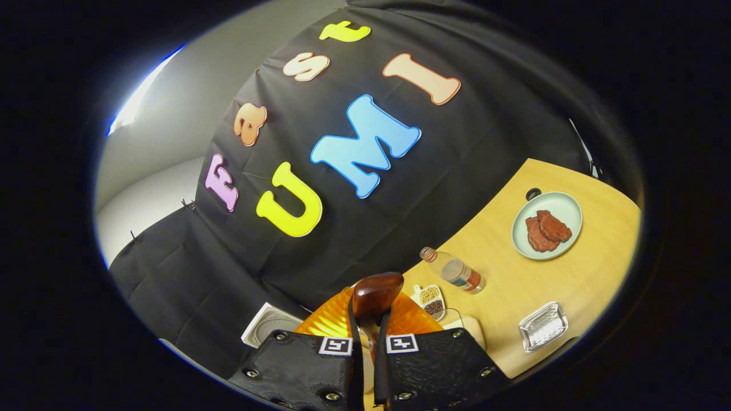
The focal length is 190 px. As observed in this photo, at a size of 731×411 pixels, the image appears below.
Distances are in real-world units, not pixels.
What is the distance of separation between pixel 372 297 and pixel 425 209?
625 mm

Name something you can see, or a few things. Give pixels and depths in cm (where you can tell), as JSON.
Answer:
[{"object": "wooden spoon", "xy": [374, 294], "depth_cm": 8.6}, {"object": "plate", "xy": [547, 225]}, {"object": "small clear dish", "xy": [542, 325]}]

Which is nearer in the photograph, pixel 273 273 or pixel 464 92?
pixel 464 92

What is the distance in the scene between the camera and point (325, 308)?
9.8cm

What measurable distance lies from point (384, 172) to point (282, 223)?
520mm

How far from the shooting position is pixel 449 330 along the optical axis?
64 millimetres

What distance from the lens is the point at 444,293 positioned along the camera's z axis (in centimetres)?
46.6

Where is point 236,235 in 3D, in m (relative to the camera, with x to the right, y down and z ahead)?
(-0.739, 0.171, 0.834)

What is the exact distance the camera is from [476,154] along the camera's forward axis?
56.2 cm

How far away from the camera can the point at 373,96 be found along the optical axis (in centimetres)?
55.7

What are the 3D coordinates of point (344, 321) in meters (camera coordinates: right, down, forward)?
(-0.013, 0.073, 0.086)

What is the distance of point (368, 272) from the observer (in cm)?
79.9

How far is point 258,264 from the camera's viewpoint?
850 mm

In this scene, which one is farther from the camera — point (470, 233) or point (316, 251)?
point (316, 251)

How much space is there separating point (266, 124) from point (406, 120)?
598 mm

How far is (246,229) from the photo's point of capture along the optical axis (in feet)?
2.68

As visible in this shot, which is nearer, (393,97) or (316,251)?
(393,97)

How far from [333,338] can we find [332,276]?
2.797ft
